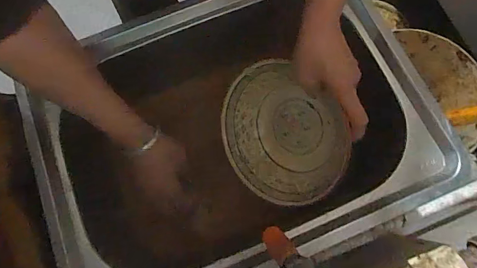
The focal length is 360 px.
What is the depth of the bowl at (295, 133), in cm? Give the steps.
Edge pixels: (286, 59), (286, 207)
Real size ≈ 21.4 cm
Size in the image = 207 - 59 = 148 px
Depth = focal length · real size / size in the image = 360 · 21.4 / 148 = 52.1 cm
